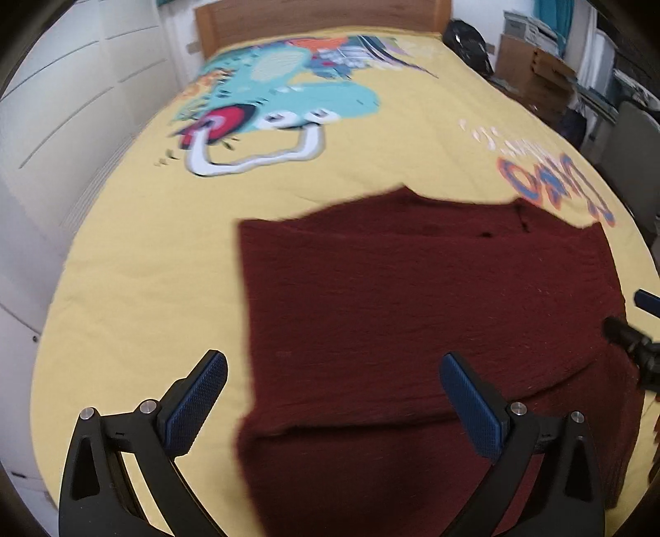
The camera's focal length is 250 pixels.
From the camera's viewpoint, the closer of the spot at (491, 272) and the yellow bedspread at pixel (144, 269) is the spot at (491, 272).
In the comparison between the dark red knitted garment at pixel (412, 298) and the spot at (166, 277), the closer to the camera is the dark red knitted garment at pixel (412, 298).
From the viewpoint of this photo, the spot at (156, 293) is 0.246 metres away.
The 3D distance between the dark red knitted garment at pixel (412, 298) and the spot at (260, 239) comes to 0.164 metres.
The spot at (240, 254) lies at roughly 0.255 metres from the camera.
